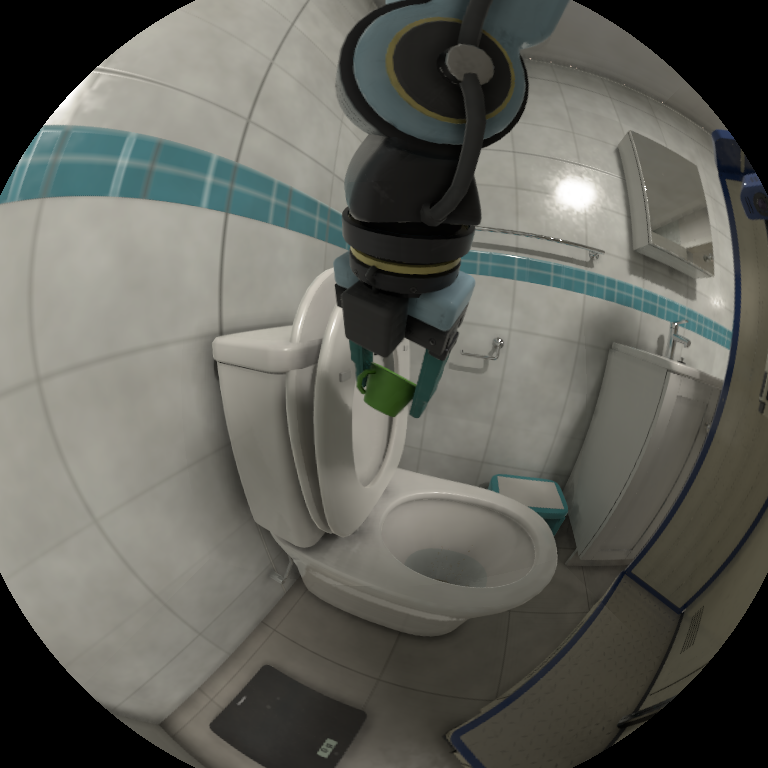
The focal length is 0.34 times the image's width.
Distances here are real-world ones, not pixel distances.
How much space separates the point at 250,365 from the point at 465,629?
0.897 meters

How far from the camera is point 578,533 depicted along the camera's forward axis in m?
0.681

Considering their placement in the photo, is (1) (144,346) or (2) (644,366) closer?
(1) (144,346)

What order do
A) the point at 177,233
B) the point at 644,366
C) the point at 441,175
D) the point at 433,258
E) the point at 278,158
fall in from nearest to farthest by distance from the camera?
the point at 441,175 < the point at 433,258 < the point at 177,233 < the point at 278,158 < the point at 644,366

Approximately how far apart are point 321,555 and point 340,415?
0.984 feet

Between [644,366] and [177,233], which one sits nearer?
[177,233]

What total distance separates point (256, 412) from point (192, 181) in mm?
362

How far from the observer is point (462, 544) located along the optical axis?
0.588m

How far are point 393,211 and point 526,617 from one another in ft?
3.388

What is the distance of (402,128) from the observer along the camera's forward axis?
0.056 meters

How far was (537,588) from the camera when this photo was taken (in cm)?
30.9

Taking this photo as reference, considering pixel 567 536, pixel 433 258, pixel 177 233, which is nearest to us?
pixel 433 258

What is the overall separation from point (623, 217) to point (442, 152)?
1246mm

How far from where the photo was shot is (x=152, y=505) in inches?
9.77

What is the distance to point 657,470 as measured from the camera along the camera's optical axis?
437 mm

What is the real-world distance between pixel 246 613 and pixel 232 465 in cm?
46.6

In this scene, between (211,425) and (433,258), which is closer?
(433,258)

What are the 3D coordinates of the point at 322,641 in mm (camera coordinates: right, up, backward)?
(-174, -731, -455)

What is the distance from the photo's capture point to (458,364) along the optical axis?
102.2cm

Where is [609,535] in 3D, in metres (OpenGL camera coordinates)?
(0.772, -0.519, -0.530)

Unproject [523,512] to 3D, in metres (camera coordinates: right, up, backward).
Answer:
(0.342, -0.315, -0.515)

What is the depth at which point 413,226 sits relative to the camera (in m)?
0.095

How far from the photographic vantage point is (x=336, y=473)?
1.057 feet
